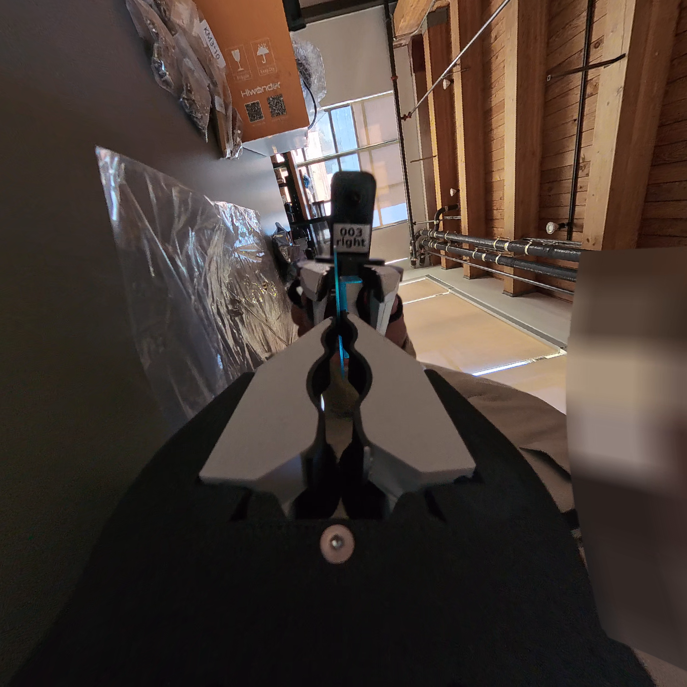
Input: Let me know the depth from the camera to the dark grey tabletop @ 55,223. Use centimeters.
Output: Approximately 8.2 centimeters.
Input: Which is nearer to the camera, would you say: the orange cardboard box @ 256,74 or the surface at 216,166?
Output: The surface at 216,166.
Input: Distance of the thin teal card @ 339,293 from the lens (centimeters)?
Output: Approximately 16.2 centimeters.
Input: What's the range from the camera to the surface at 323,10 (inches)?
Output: Approximately 184.7 inches.
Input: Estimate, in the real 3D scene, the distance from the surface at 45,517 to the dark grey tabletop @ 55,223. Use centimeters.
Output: Approximately 7.7 centimeters.
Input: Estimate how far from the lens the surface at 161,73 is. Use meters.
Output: Approximately 0.171 meters.
